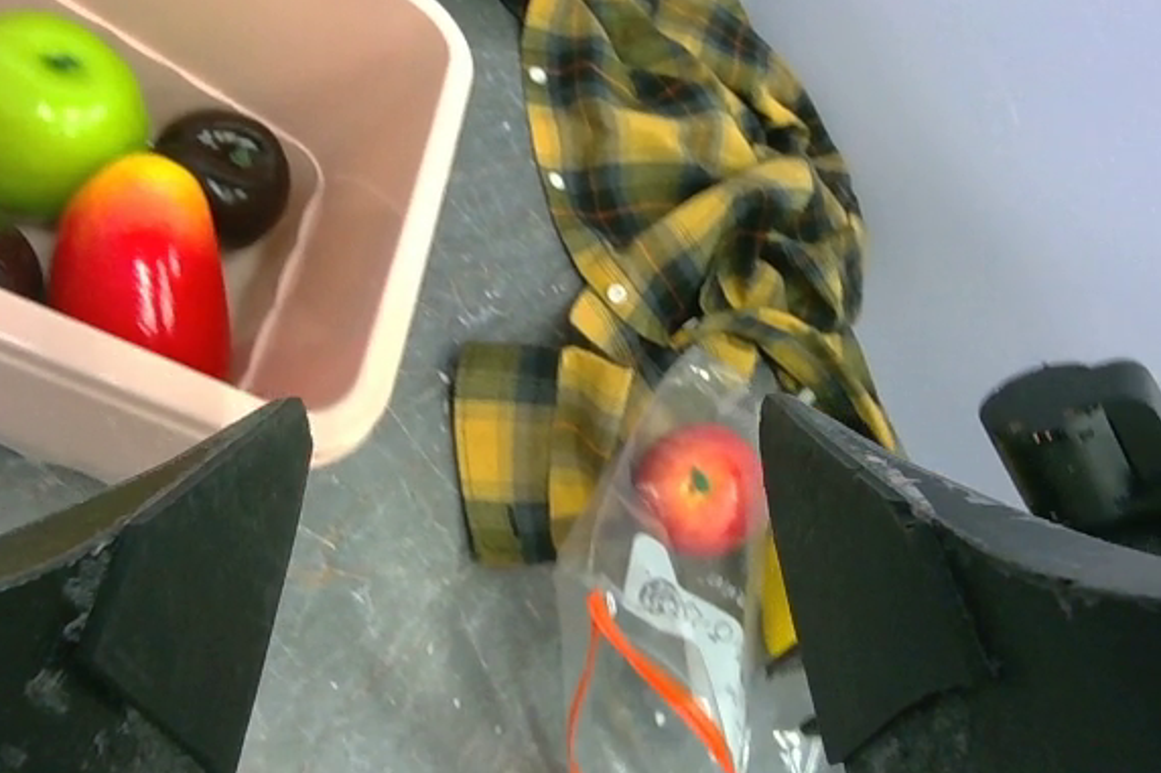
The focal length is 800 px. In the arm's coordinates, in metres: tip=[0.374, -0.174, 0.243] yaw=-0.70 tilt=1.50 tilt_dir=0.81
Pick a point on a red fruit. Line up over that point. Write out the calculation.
Red fruit: pixel (134, 262)
Where the gripper would land: (157, 634)
Offset right in the image: about -0.056 m
Offset up in the image: about 0.103 m
Image right, in the arm's axes = (cos(yaw), sin(yaw)) = (cos(-0.70), sin(-0.70)) = (0.765, -0.644)
Image up, in the arm's axes = (-sin(yaw), cos(yaw)) = (0.644, 0.765)
Move = offset right * image right + offset up * image up = -0.056 * (0.765, -0.644) + 0.103 * (0.644, 0.765) = (0.023, 0.115) m
New position = tip + move = (0.374, -0.174) + (0.023, 0.115) = (0.397, -0.059) m
Distance to move = sqrt(0.023^2 + 0.115^2) = 0.117 m
Lined up already (within 0.02 m)? 0.117 >= 0.02, so no
